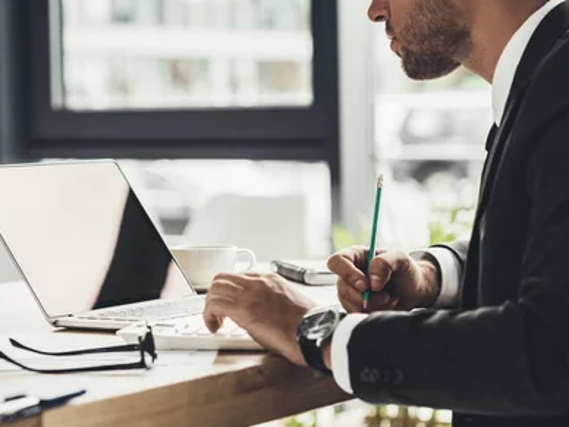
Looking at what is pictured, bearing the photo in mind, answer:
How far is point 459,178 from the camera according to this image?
375cm

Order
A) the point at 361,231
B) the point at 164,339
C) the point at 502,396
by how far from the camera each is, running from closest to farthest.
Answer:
the point at 502,396, the point at 164,339, the point at 361,231

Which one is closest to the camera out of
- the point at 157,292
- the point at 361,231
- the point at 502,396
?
the point at 502,396

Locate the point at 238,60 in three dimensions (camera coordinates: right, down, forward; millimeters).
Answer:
(-144, -475, 4179)

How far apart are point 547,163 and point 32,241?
2.64ft

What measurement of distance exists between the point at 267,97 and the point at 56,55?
34.0 inches

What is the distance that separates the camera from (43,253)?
1.85m

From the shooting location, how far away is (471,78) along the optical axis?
3.69m

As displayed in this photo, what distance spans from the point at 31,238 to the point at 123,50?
2587mm

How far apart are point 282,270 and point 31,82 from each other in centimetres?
258

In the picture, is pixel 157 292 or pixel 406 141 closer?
pixel 157 292

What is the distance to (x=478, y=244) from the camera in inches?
60.6

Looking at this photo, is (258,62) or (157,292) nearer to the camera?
(157,292)

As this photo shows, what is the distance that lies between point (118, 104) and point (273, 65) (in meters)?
0.61

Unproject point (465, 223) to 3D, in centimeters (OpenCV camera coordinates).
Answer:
(44, 2, 322)

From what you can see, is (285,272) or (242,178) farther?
(242,178)

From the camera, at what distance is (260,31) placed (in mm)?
4126

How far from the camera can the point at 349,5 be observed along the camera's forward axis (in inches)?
154

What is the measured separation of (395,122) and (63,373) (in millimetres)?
2498

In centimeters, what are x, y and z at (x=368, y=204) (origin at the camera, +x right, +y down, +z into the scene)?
(24, -3, 389)

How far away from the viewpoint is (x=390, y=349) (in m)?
1.37

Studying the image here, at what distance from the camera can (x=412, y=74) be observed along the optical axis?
1.79 meters

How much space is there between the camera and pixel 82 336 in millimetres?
1704
